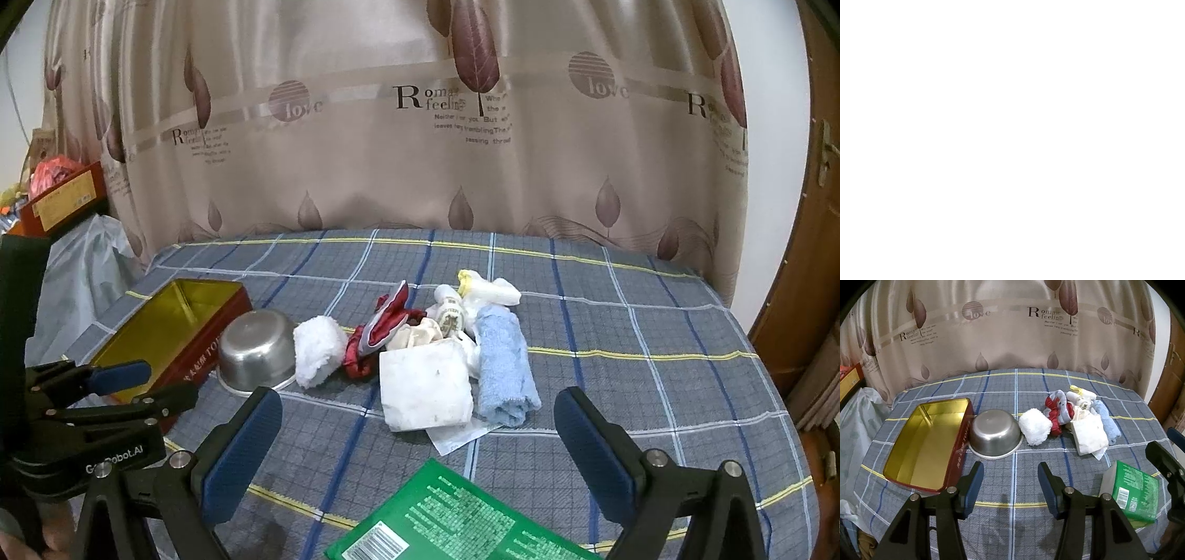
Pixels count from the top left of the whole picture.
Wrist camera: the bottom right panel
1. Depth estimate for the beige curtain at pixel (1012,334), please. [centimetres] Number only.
38.9
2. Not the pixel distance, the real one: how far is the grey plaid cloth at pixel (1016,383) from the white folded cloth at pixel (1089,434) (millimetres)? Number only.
307
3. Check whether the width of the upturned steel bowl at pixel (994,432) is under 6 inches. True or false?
True.
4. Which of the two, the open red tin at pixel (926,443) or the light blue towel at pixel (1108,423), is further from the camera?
open red tin
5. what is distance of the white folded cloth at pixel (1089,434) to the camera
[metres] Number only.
0.229
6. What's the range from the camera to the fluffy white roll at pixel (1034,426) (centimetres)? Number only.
25.0
